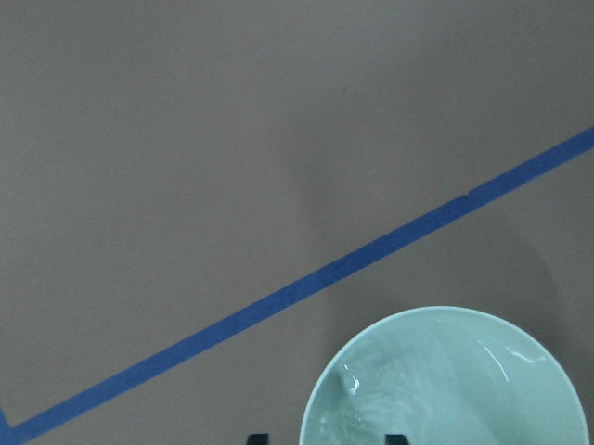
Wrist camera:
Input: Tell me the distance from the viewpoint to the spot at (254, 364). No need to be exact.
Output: Roughly 0.22 m
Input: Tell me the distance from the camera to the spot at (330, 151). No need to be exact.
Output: Roughly 0.23 m
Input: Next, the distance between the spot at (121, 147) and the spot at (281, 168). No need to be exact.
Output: Roughly 0.08 m
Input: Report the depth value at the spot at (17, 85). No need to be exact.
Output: Roughly 0.22 m
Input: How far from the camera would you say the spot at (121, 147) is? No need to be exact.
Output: Roughly 0.22 m
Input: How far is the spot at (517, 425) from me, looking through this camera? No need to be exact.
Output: Roughly 0.22 m
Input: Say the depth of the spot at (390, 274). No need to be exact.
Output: Roughly 0.23 m
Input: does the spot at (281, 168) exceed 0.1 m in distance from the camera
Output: Yes
